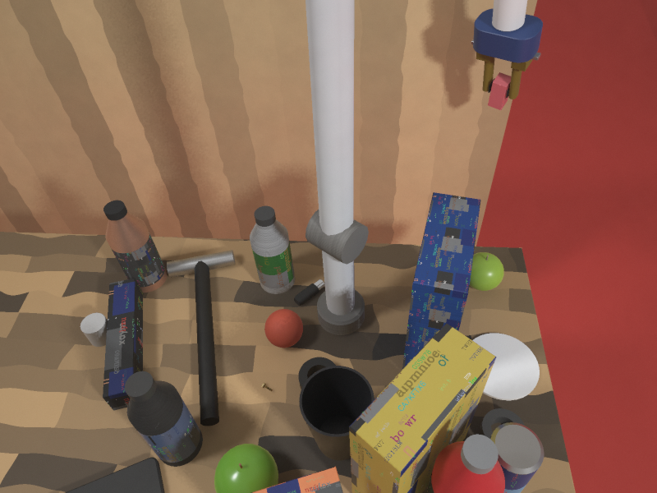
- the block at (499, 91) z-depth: 0.867 m.
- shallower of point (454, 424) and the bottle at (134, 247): Point (454, 424).
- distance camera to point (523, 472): 0.509 m.
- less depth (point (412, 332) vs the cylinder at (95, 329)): Point (412, 332).
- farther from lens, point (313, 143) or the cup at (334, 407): Point (313, 143).
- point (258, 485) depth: 0.580 m.
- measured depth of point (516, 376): 0.714 m.
